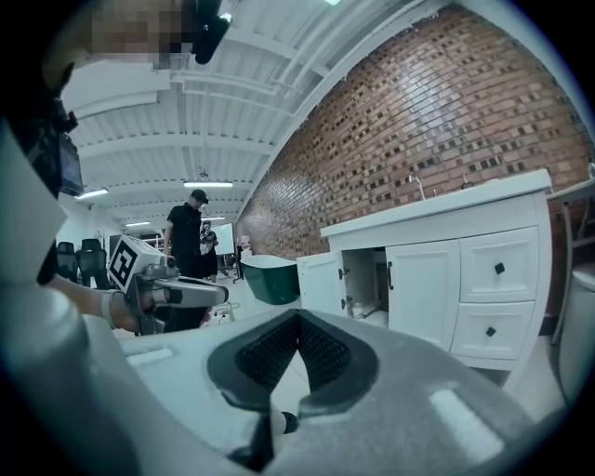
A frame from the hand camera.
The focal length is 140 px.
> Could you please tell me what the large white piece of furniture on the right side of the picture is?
It is a white cabinet with drawers and a countertop.
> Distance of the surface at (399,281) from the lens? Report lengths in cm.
50.9 cm
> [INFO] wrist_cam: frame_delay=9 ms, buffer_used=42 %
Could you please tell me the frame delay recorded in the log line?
The recorded frame delay is 9 ms.
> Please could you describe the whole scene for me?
This is a fisheye view of a bright indoor space with a white ceiling and a patterned brick wall. A gripper with dark jaws fills the foreground, and a white cabinet stands along the wall on the right. On the left there is another gripping device with a black-and-white marker, with people and dark chairs further back.
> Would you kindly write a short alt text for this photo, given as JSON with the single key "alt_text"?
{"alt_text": "Wide-angle view over a gripper in a bright room with a brick wall, a white cabinet and people in the background."}
